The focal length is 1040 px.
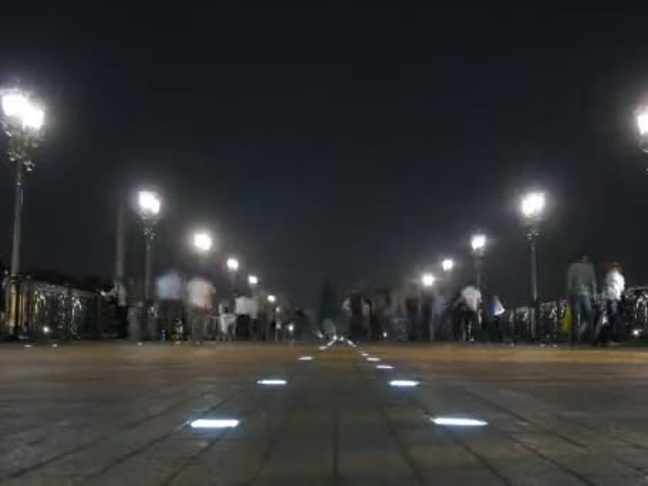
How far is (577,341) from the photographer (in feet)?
77.4

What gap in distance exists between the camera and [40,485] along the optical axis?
3350 millimetres

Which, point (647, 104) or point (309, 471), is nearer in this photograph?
point (309, 471)

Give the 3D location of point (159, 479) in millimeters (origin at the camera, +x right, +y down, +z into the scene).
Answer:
(-542, 782, 3446)

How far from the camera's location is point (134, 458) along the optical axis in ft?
12.9

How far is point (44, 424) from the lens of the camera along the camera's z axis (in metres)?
5.16

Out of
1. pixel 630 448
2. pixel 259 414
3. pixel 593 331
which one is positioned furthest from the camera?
pixel 593 331

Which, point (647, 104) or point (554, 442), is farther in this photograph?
point (647, 104)

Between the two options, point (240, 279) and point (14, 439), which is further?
point (240, 279)

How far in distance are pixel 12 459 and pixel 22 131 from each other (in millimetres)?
22278

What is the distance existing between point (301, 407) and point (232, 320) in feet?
95.4

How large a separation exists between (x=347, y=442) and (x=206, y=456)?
0.72 metres

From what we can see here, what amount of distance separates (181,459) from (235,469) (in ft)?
1.07

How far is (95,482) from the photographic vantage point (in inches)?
134

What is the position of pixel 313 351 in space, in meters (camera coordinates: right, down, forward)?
(-0.19, 1.94, 18.53)

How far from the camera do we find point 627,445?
432 cm

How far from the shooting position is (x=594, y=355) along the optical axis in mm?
16109

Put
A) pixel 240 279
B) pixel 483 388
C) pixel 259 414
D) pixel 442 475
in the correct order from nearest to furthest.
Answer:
1. pixel 442 475
2. pixel 259 414
3. pixel 483 388
4. pixel 240 279

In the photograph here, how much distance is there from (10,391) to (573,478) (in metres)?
4.97

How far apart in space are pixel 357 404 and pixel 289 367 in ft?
16.4

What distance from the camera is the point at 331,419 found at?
539 cm

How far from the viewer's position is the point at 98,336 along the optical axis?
1194 inches

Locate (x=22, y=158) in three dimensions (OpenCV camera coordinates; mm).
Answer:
(-7206, -2018, 24988)
